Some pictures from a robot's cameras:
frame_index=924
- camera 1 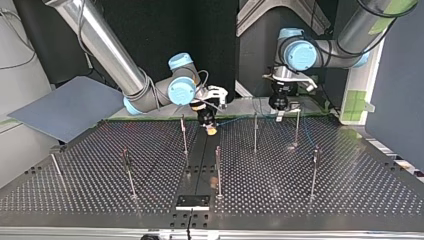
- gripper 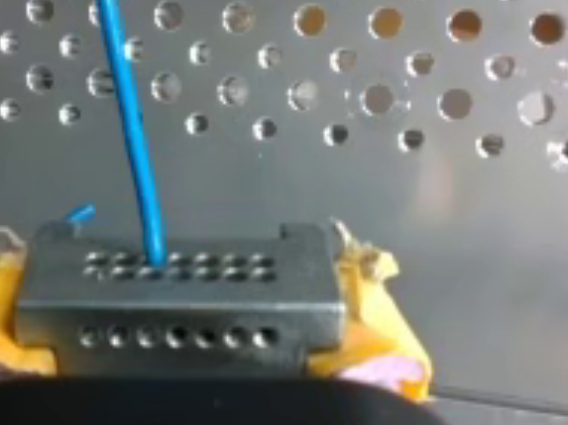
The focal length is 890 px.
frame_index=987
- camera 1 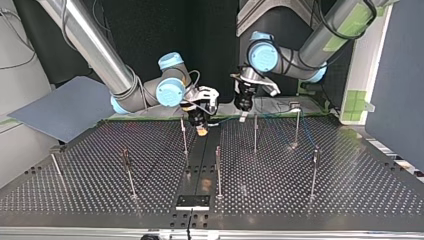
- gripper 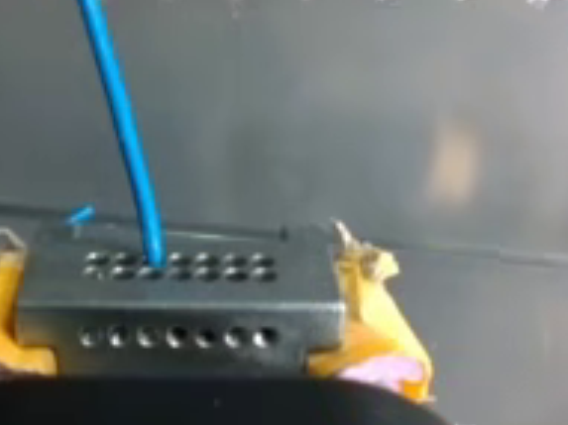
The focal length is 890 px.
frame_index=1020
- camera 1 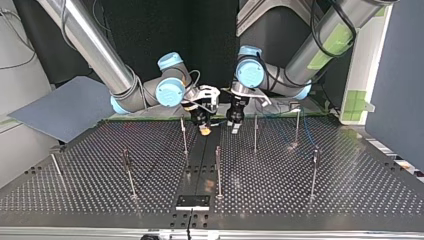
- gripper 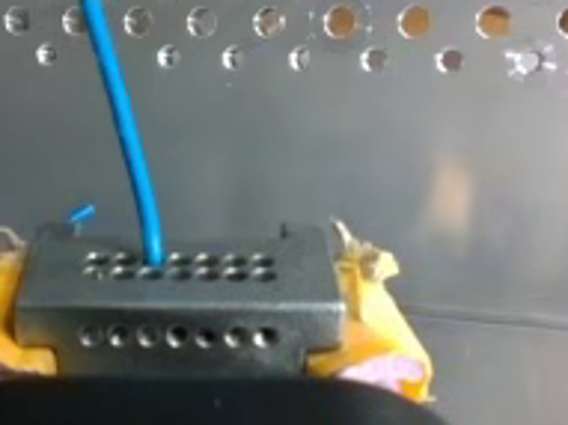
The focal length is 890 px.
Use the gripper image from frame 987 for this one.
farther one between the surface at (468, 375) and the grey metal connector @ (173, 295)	the surface at (468, 375)
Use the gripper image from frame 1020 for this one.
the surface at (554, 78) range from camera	26.0 cm
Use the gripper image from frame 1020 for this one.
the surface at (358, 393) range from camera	9.1 cm
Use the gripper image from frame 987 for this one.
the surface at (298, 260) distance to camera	12.7 cm
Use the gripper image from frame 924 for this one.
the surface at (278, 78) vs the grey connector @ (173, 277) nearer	the grey connector @ (173, 277)
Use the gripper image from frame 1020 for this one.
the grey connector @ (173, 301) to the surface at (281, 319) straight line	1.4 cm
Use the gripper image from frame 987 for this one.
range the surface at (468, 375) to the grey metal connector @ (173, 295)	16.3 cm
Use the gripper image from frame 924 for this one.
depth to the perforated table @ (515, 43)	25.5 cm
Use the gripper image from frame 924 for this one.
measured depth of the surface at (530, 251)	26.4 cm
